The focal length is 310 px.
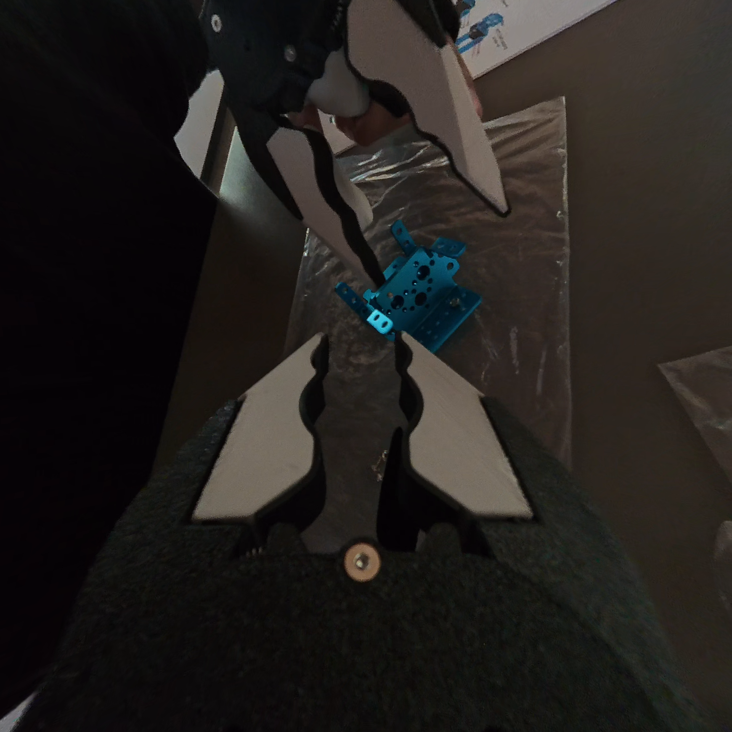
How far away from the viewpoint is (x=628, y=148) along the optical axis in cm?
16.5

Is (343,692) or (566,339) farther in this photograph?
(566,339)

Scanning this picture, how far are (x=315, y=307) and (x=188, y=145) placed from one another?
2242mm

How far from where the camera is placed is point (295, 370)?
106 mm

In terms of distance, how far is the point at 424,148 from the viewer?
0.224 m

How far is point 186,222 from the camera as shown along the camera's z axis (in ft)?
0.939

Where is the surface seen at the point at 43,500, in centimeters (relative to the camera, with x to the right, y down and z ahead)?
(-19.0, 7.9, 18.1)

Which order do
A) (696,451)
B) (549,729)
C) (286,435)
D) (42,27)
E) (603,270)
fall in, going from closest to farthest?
(549,729) < (286,435) < (696,451) < (603,270) < (42,27)

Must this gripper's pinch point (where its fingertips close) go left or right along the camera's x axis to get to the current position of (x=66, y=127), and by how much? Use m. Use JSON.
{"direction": "left", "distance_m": 0.197}

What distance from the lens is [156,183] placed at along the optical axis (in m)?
0.262

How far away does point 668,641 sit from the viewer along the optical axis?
0.364 feet

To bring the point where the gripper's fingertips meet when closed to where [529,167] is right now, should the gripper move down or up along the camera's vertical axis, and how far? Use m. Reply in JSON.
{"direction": "up", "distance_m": 0.105}

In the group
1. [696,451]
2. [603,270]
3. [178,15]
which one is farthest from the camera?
[178,15]

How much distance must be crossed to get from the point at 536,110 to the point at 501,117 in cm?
2.1

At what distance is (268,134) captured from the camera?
0.159m

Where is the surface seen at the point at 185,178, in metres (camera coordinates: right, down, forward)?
(-0.173, -0.179, 0.294)

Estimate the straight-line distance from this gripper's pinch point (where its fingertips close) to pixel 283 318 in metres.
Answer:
0.105

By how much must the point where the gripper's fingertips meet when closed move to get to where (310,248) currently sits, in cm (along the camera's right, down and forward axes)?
(-4.3, -7.8, 9.1)

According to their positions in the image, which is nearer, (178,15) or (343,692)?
(343,692)

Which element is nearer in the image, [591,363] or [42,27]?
[591,363]

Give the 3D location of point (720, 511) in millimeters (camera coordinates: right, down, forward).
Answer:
(132, 54, 115)

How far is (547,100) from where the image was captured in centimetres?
19.3

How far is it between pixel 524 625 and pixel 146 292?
0.995 ft

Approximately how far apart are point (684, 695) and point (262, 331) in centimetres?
24.4

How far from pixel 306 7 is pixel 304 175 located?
58 millimetres

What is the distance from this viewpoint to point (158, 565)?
5.5 cm

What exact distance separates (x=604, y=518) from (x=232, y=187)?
1.273ft
